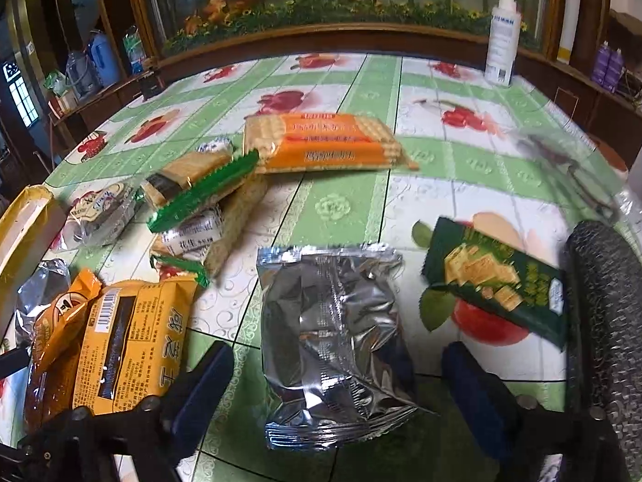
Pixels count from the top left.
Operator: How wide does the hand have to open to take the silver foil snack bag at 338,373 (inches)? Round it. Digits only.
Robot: 2
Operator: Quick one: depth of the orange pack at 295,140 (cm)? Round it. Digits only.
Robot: 17
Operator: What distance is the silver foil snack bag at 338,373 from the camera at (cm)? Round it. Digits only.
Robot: 9
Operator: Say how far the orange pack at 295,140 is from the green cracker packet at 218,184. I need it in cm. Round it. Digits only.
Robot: 7
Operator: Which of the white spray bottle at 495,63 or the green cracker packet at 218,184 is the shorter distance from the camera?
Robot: green cracker packet
